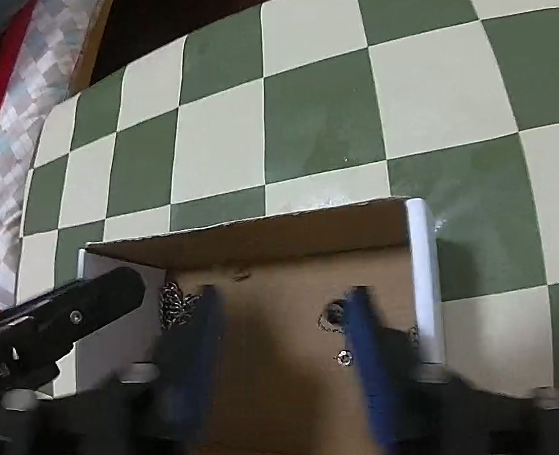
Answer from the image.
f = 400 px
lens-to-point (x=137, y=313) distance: 0.245 meters.
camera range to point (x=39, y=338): 0.101 meters.
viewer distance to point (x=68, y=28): 0.500 meters.
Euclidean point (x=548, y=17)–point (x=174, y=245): 0.260 meters.
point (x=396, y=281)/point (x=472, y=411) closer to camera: Point (x=472, y=411).
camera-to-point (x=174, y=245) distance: 0.202 meters.
